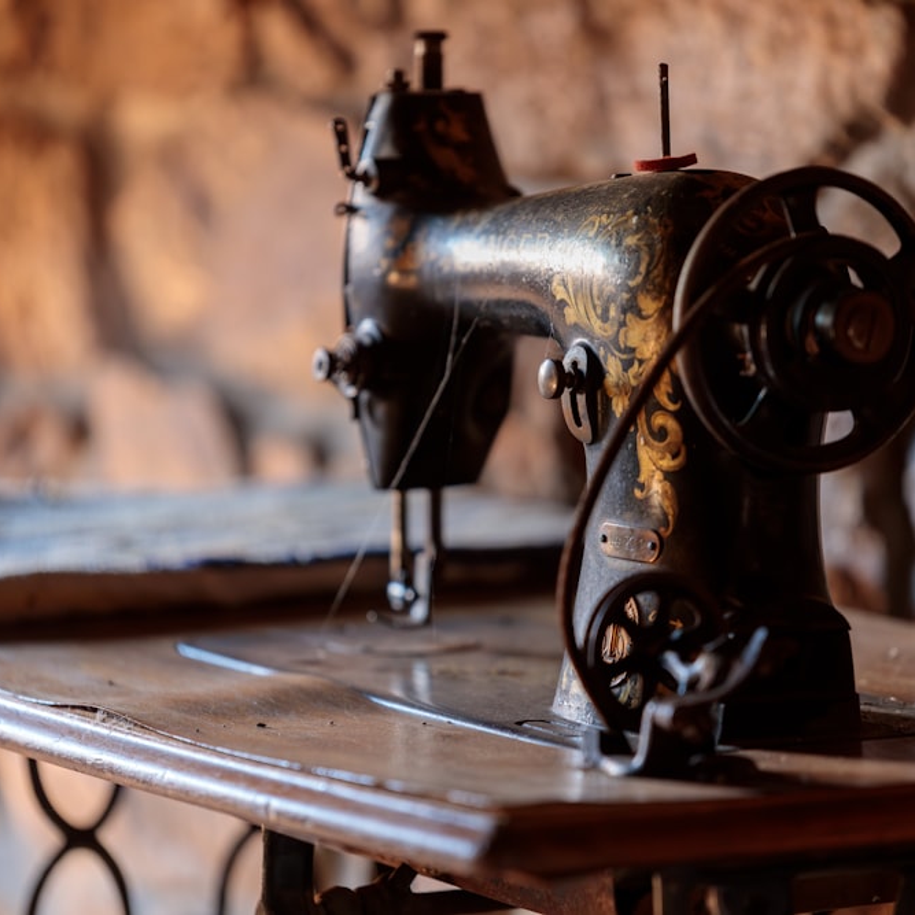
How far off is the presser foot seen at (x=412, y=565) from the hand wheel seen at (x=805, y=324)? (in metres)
0.44 m
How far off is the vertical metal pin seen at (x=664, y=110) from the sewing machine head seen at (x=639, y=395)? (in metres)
0.16 m
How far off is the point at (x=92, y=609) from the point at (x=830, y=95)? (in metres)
0.49 m
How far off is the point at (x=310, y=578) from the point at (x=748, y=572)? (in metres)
0.45 m
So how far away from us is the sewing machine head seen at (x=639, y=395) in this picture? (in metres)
1.12 m
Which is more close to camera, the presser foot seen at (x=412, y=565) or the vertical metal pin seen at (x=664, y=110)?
the vertical metal pin
